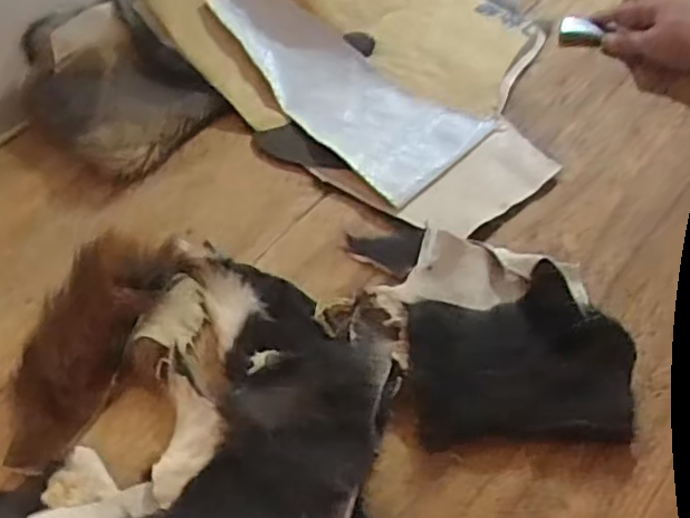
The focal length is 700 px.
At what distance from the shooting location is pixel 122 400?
0.455 meters

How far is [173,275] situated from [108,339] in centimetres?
7.0

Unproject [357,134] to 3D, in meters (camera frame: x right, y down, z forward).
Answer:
(0.011, -0.105, 0.587)

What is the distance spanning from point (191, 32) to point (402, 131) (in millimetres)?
212

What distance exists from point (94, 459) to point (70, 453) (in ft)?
0.059

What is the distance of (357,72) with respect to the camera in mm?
634

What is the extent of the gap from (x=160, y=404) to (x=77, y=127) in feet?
0.997

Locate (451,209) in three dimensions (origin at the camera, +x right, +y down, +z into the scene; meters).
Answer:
(0.081, -0.038, 0.531)

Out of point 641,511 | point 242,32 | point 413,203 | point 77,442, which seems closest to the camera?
point 641,511

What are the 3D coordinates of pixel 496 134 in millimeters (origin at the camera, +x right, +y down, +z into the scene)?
(126, -104, 584)

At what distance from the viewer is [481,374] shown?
0.436 m

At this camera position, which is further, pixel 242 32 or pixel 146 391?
pixel 242 32

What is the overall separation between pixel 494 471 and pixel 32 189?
0.423 m

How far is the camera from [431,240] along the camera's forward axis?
1.642ft

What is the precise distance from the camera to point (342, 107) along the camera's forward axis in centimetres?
61.2

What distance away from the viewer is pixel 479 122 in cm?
59.2

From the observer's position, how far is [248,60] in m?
0.626

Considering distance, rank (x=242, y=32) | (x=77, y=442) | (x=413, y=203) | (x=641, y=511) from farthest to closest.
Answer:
(x=242, y=32), (x=413, y=203), (x=77, y=442), (x=641, y=511)

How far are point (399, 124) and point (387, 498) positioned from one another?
0.321 metres

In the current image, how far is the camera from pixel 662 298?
0.475m

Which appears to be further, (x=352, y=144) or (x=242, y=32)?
(x=242, y=32)

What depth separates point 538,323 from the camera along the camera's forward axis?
1.465 ft

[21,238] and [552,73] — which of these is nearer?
[21,238]
